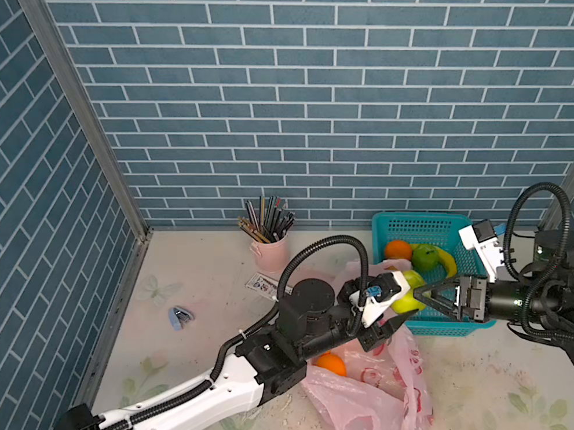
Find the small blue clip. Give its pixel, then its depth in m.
(178, 316), 1.022 m
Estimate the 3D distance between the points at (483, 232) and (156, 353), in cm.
76.2
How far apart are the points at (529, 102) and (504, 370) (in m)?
0.616
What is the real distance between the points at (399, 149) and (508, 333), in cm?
52.1
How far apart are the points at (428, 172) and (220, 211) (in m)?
0.594
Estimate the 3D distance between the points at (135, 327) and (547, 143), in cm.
110.9
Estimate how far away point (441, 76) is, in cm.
92.6
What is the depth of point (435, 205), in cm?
120.6
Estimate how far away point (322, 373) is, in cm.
79.0
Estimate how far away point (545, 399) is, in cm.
91.8
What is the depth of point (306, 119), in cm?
100.6
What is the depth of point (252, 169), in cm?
111.3
